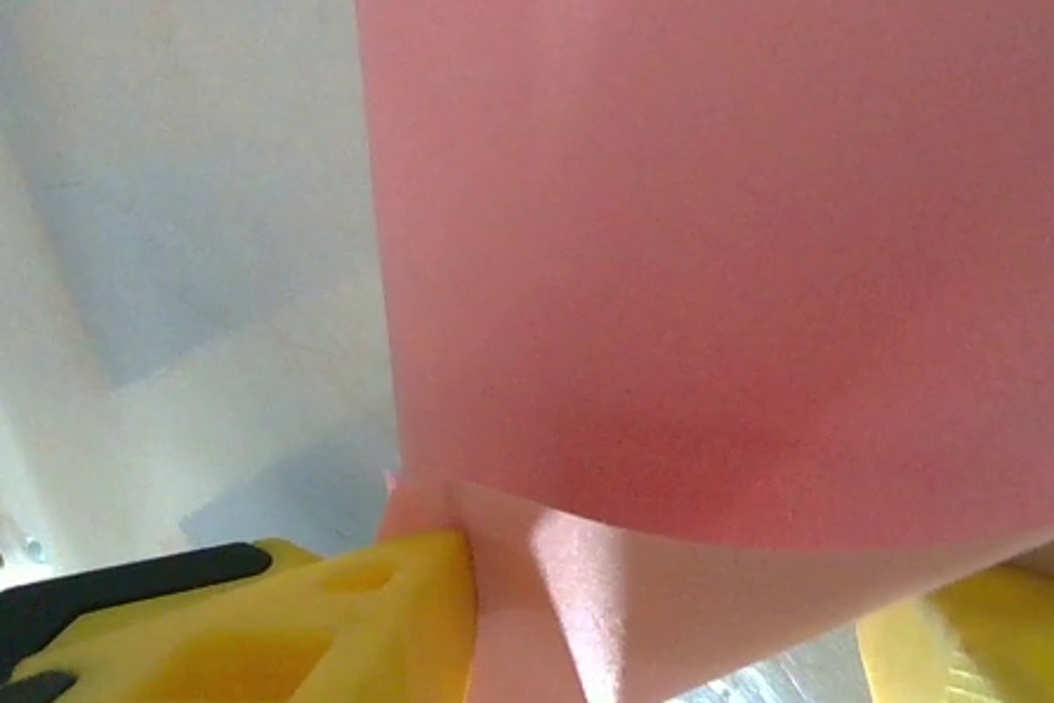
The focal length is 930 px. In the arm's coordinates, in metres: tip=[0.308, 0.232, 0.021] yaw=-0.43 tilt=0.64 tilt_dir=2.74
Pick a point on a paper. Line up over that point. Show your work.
Paper: at (633, 612)
Where the gripper would land: (680, 576)
Error right in the picture ≈ -0.003 m
Error up in the picture ≈ -0.003 m
Picture right, in the arm's axes = (cos(yaw), sin(yaw)) = (cos(-0.43), sin(-0.43)) = (0.909, -0.417)
Picture up, in the arm's axes = (-sin(yaw), cos(yaw)) = (0.417, 0.909)
Move = error right * picture right + error up * picture up = -0.003 * (0.909, -0.417) + (-0.003) * (0.417, 0.909) = (-0.004, -0.001) m
New position = tip + move = (0.308, 0.232) + (-0.004, -0.001) = (0.304, 0.231) m
Distance to move = sqrt((-0.004)^2 + (-0.001)^2) = 0.004 m
Lined up before moving (within 0.02 m)? 0.004 < 0.02, so yes
